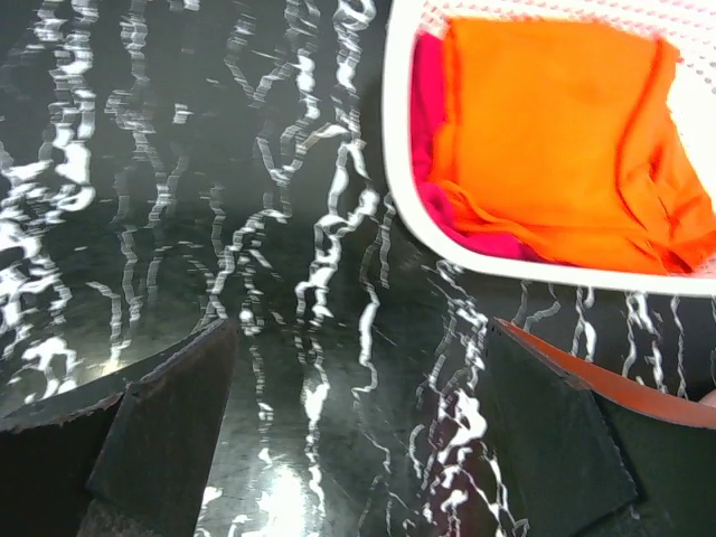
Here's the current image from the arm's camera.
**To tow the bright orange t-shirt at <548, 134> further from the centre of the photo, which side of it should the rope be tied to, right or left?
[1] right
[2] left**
[1] right

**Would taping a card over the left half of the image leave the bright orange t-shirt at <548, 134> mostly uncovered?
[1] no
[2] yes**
[2] yes

